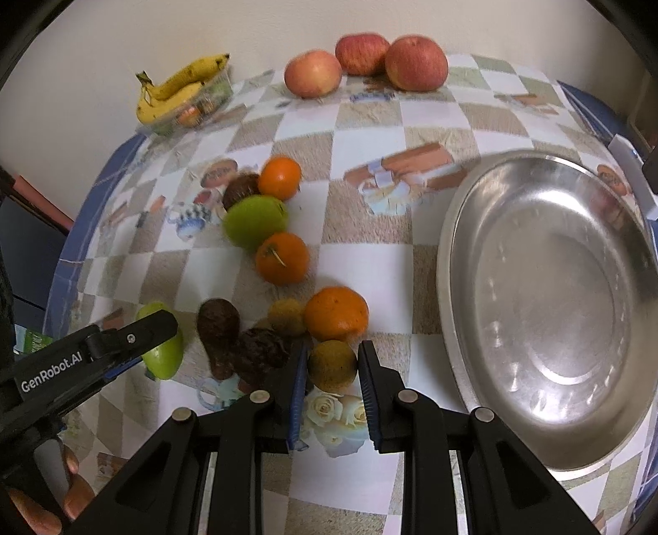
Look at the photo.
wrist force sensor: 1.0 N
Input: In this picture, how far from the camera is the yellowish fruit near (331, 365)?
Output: 11.5 centimetres
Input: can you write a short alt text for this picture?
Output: A black gripper reaches over a checkered tablecloth with assorted fruit and a shiny metal tray.
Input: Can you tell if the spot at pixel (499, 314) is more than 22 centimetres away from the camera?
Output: nope
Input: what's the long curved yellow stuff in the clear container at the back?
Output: Those are bananas.
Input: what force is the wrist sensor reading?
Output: The wrist force sensor reads 1.0 N.
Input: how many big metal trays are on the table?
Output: just one
